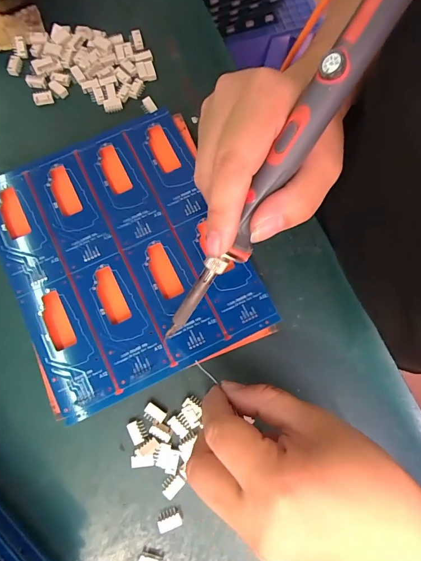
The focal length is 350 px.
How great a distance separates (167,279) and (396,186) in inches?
6.36

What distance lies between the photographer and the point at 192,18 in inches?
12.94

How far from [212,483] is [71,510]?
131 millimetres

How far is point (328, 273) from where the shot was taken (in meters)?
0.28

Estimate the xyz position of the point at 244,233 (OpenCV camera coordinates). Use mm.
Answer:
(17, -24, 180)

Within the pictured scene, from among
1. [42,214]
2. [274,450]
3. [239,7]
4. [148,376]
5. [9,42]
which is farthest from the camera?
[239,7]

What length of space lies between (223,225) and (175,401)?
0.477ft

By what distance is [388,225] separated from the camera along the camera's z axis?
242 mm

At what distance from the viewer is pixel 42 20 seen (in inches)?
12.26

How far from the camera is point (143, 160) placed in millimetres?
266

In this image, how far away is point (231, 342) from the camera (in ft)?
0.78

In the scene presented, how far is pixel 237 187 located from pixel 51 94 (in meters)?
0.23

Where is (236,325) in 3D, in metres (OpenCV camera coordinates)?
(0.018, 0.031, 0.240)

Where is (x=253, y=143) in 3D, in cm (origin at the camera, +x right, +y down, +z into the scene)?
(1.9, -6.1, 15.7)

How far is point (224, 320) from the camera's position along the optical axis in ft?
0.79

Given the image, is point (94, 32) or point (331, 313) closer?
point (331, 313)

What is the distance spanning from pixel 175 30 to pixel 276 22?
51.2 centimetres

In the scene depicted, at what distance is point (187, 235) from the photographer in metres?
0.25

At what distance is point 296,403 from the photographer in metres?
0.19

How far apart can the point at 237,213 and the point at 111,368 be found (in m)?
0.14

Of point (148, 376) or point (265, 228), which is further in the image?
point (148, 376)

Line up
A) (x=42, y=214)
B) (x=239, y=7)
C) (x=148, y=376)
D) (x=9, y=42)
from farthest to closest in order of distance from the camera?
(x=239, y=7), (x=9, y=42), (x=42, y=214), (x=148, y=376)

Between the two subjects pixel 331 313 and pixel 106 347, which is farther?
pixel 331 313
